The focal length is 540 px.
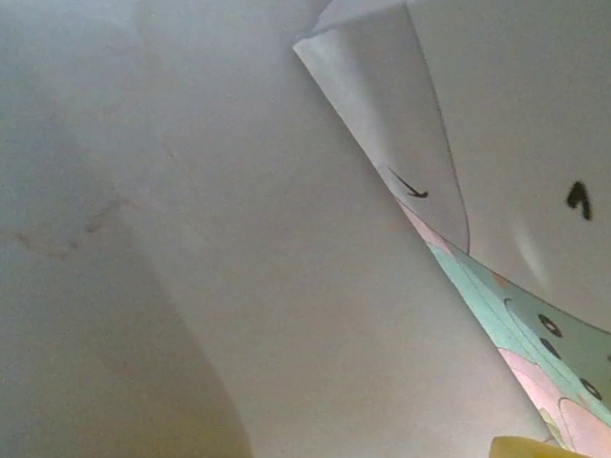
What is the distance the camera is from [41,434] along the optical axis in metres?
0.071

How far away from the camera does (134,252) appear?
0.234ft

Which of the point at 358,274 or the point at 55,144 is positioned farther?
the point at 358,274

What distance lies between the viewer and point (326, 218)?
0.267ft

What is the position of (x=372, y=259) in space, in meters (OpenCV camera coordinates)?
(0.011, 0.005, 0.086)

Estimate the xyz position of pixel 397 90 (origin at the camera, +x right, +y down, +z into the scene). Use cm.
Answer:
(1.0, -1.6, 6.1)

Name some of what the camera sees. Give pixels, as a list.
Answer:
- paper bag [600, 100]

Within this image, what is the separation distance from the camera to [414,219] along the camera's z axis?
0.084 meters

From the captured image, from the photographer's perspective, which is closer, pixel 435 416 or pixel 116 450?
pixel 116 450

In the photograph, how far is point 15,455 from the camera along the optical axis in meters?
0.070

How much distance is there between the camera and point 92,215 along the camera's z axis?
69 mm

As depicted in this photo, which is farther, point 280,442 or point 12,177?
point 280,442

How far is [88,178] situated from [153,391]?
3.0 cm

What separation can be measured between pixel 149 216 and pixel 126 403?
2.6cm

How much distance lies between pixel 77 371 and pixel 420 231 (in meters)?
0.053

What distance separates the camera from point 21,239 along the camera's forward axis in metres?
0.066

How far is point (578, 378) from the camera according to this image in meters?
0.075
